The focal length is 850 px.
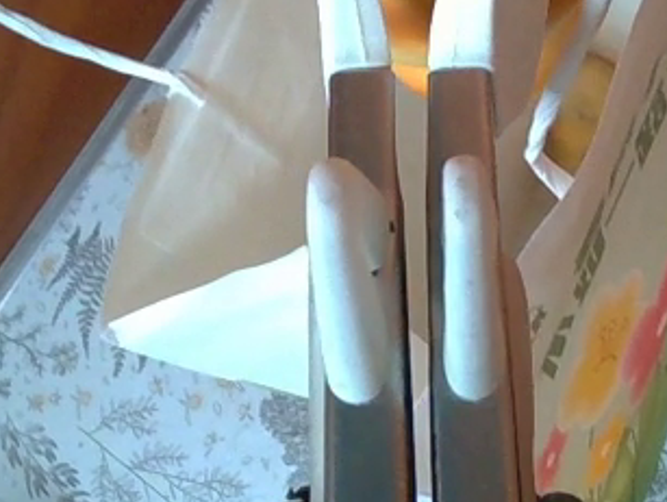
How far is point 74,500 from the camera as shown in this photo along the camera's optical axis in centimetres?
53.9

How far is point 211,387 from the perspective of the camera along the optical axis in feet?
1.68

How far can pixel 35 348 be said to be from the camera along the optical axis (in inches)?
23.40

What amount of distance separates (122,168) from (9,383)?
166mm

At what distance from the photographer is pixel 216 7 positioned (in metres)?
0.22

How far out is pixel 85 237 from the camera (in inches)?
23.74

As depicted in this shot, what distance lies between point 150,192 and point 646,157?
0.432 ft

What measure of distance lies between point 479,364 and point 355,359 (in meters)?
0.01

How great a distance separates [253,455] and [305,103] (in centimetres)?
29.5

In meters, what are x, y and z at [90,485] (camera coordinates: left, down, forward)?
(0.150, 0.145, 0.536)

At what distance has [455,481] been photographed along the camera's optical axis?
8.3 centimetres

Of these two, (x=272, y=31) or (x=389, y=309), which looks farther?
(x=272, y=31)

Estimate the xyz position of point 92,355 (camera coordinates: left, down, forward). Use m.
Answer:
(0.157, 0.068, 0.568)

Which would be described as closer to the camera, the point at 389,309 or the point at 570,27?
the point at 389,309

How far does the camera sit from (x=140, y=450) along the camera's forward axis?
0.53 metres

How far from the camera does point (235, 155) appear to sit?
0.743ft

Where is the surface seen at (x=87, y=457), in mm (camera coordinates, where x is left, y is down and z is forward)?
(153, 129, 544)

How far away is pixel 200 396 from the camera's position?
51.5 cm

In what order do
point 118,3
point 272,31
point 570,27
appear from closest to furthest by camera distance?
point 570,27, point 272,31, point 118,3

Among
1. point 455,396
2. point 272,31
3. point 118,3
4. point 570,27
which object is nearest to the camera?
point 455,396

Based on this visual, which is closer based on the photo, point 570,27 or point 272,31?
point 570,27

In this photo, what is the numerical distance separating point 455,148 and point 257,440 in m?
0.41

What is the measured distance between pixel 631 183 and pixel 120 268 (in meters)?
0.13
